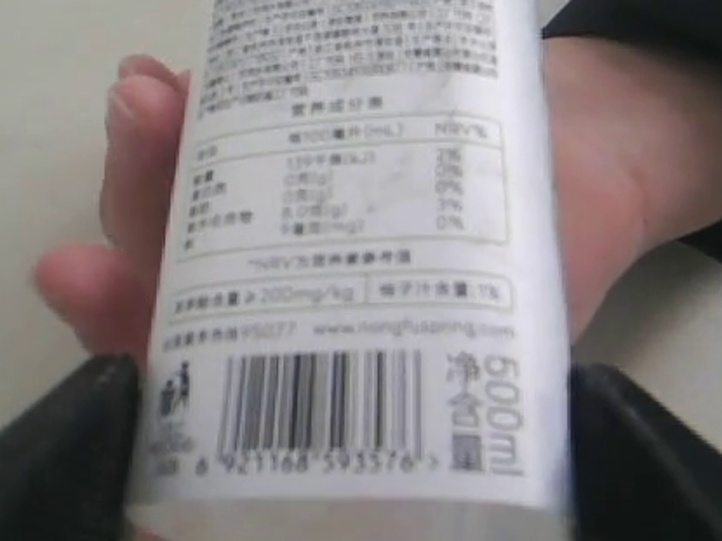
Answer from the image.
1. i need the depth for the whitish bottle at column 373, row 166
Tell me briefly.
Estimated at 4.3 in.
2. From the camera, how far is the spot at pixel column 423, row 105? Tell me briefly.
Roughly 4.3 in.
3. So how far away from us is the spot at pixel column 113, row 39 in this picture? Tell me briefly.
Approximately 10.2 in.
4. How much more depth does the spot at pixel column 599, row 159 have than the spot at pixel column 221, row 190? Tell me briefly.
Around 2.4 in, I think.
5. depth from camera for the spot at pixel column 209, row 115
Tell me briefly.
The depth is 4.6 in.
